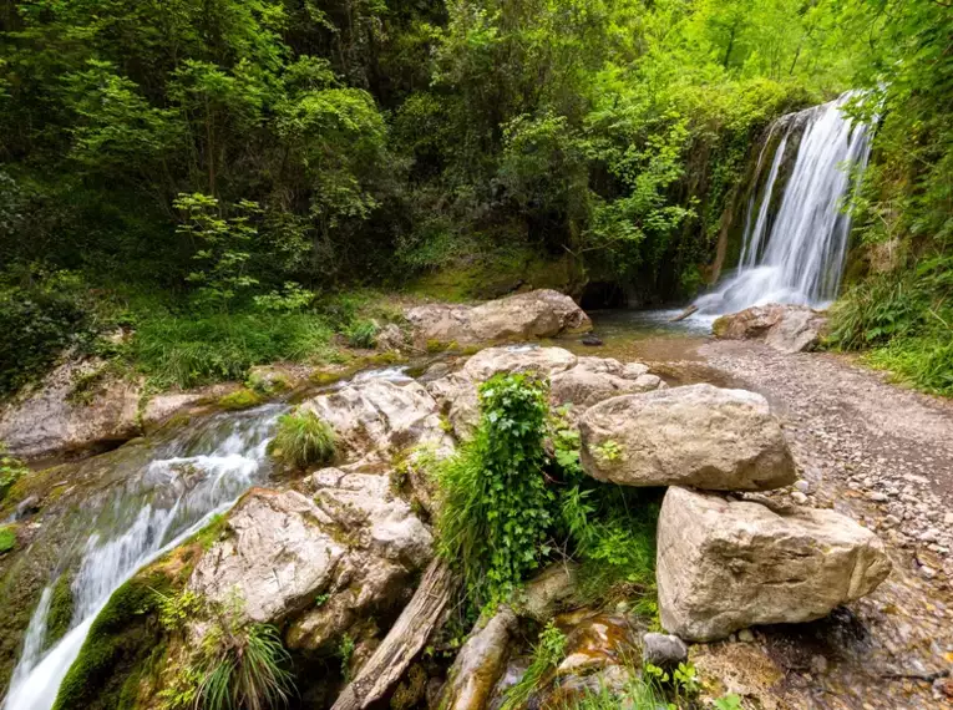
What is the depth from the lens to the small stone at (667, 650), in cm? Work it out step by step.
Edge pixels: (642, 650), (687, 650)
Actual span across the line of sight ~ 21.9 cm
Apparent span = 687 - 642 = 45 px
Focal length ~ 400 px
Depth = focal length * actual span / apparent span = 400 * 21.9 / 45 = 194.7 cm
